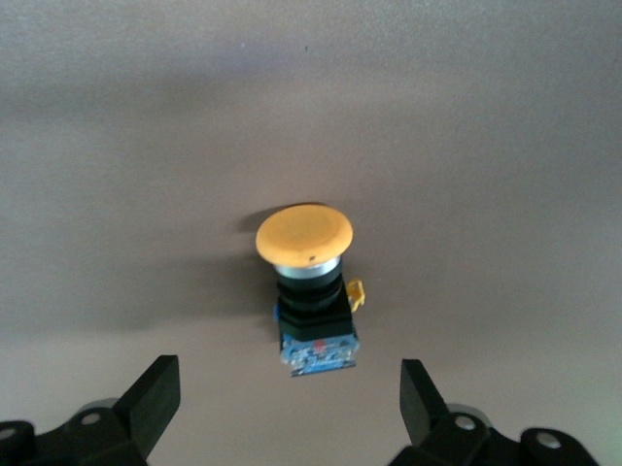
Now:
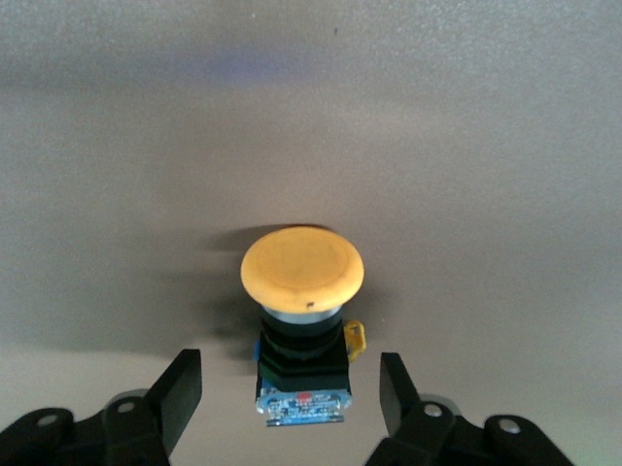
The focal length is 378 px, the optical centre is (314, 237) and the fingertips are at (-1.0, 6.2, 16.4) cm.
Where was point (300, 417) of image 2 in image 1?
[319, 365]
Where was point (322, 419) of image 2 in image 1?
[337, 365]
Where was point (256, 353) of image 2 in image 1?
[275, 314]
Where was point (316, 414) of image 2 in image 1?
[331, 360]
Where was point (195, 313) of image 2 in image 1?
[224, 288]
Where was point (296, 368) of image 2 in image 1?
[309, 319]
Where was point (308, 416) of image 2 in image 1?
[325, 364]
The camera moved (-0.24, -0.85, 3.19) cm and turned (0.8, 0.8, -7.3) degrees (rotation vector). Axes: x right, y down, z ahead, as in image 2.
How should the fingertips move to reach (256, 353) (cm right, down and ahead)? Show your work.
Same point in image 1: (275, 314)
Lens distortion: small
With the camera's turn undone = (275, 314) rotated by (-0.8, -0.8, 7.3) degrees = (260, 314)
Parallax in y = 314 - 353 = -39 px
Pixels from centre = 314 - 237 = 77 px
Depth = (focal length * move down - pixels from centre * move ahead) / parallax = (378 * (-0.85) - 77 * 3.19) / (-39) = (-321.3 - 245.63) / (-39) = -566.93 / (-39) = 14.5 cm
Right of the camera = (x - centre x) * depth / focal length = (256 - 314) * 14.5 / 378 = -2.2 cm
Down from the camera = (y - centre y) * depth / focal length = (353 - 237) * 14.5 / 378 = 4.4 cm
From the fingertips = (right, down, depth) - fingertips = (-2.2, 4.4, 14.5) - (-1.0, 6.2, 16.4) = (-1.2, -1.8, -1.9) cm
If I closed now, would that point be between the fingertips? no
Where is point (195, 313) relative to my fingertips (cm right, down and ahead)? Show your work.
Same point in image 1: (224, 288)
Lens distortion: small
With the camera's turn undone = (224, 288) rotated by (-0.8, -0.8, 7.3) degrees = (212, 281)
Parallax in y = 281 - 313 = -32 px
Pixels from centre = 281 - 237 = 44 px
Depth = (focal length * move down - pixels from centre * move ahead) / parallax = (378 * (-0.85) - 44 * 3.19) / (-32) = (-321.3 - 140.36) / (-32) = -461.66 / (-32) = 14.4 cm
Right of the camera = (x - centre x) * depth / focal length = (195 - 314) * 14.4 / 378 = -4.5 cm
Down from the camera = (y - centre y) * depth / focal length = (313 - 237) * 14.4 / 378 = 2.9 cm
From the fingertips = (right, down, depth) - fingertips = (-4.5, 2.9, 14.4) - (-1.0, 6.2, 16.4) = (-3.5, -3.3, -2.0) cm
If I closed now, would that point be between the fingertips? no
